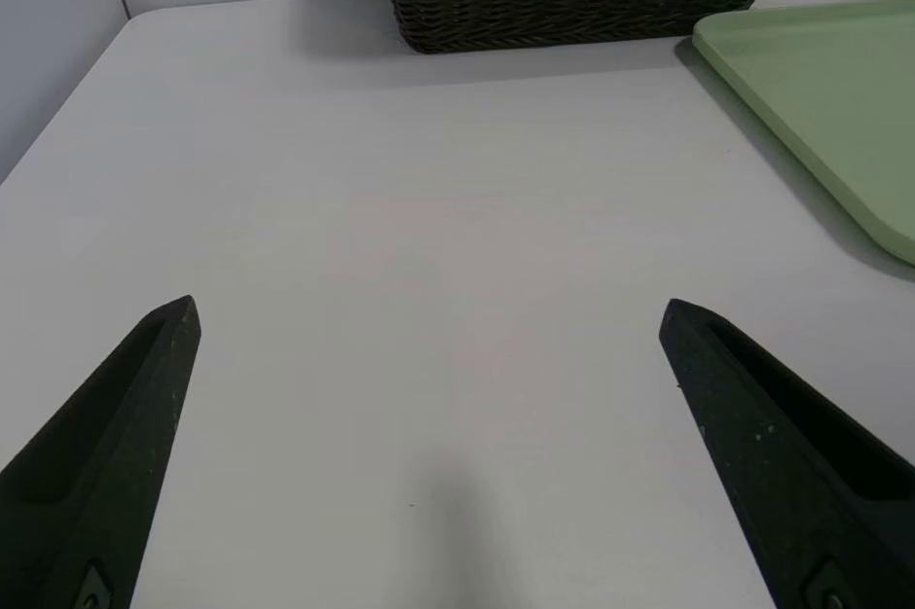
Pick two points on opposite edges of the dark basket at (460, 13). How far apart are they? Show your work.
Real size ≈ 21.1 cm
Opposite edges: (395, 15), (707, 15)
Size in the image = 707 - 395 = 312 px
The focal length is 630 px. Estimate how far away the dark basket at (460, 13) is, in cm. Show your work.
Depth = focal length × real size / size in the image = 630 × 21.1 / 312 = 42.6 cm
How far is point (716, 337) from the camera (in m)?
0.104
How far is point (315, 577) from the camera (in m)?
0.185
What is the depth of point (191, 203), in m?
0.337
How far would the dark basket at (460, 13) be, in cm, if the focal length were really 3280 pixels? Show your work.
Depth = focal length × real size / size in the image = 3280 × 21.1 / 312 = 221.8 cm
